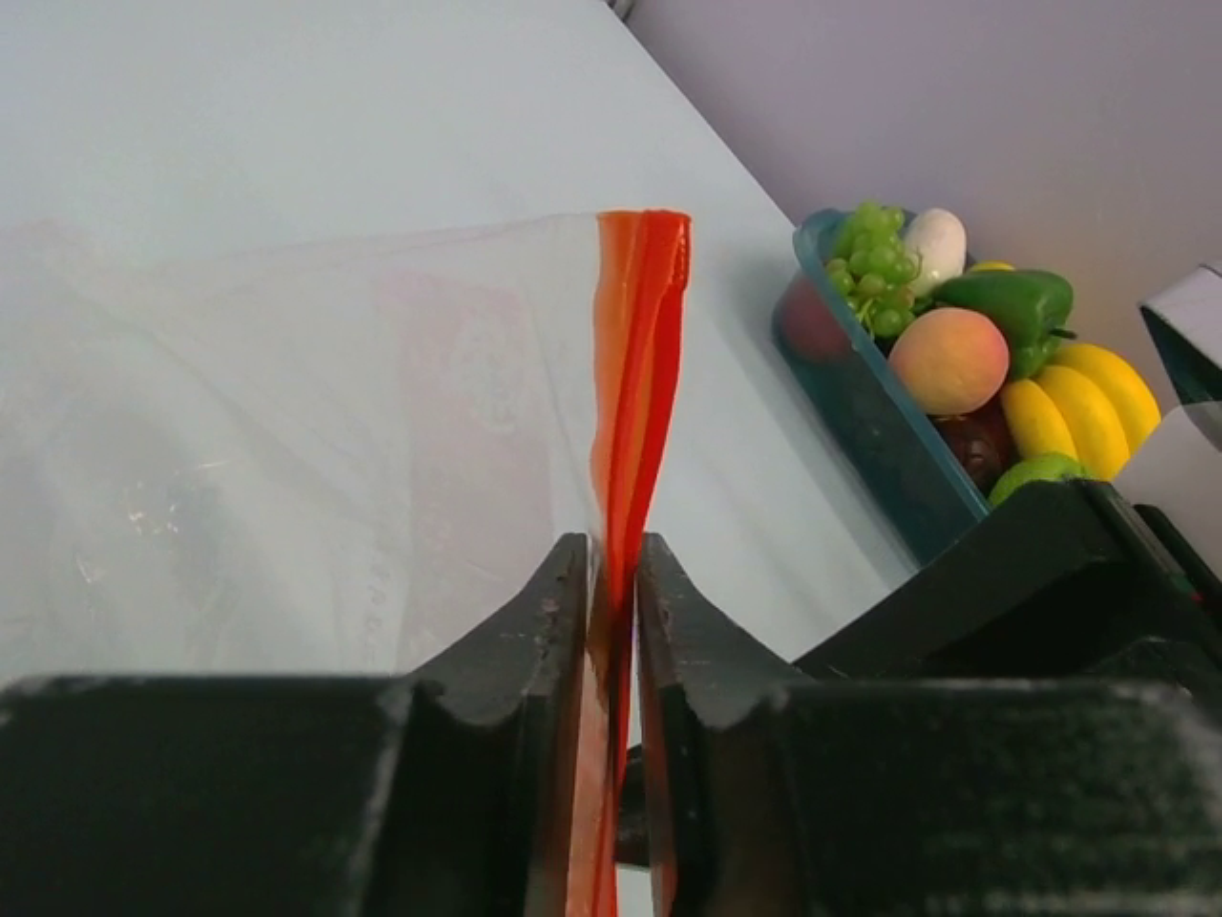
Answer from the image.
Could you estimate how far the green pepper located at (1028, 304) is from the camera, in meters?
0.50 meters

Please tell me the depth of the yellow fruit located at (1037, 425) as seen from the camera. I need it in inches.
20 inches

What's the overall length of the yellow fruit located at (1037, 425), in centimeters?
5 centimeters

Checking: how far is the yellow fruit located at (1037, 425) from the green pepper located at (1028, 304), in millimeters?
82 millimeters

